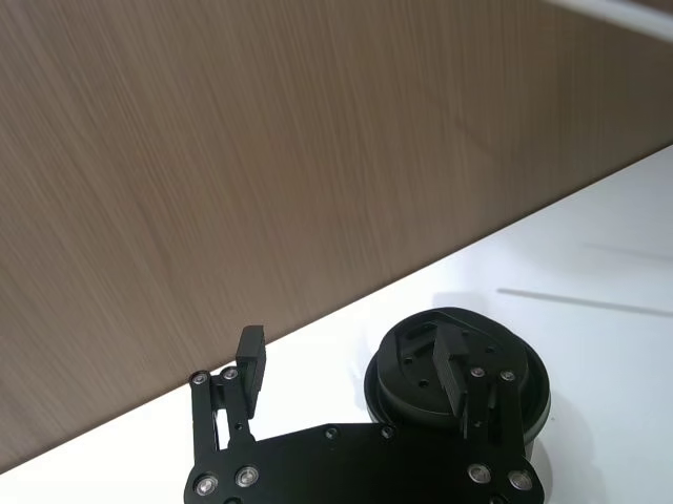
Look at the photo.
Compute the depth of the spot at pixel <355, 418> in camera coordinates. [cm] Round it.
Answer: 32
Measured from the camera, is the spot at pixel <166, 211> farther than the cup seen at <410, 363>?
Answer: yes
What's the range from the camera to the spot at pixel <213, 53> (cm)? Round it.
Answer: 32
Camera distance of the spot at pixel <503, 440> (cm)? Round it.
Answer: 14
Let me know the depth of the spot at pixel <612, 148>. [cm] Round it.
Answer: 57
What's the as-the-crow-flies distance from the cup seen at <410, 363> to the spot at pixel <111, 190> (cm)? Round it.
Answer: 27
